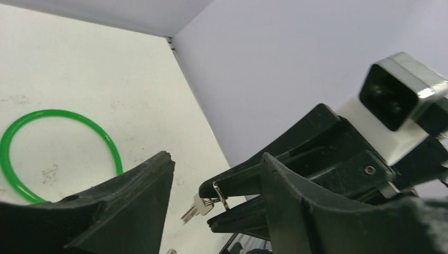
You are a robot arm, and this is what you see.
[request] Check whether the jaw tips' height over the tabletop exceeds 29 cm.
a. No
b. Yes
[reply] b
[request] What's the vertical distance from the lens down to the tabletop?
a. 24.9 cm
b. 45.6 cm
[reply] b
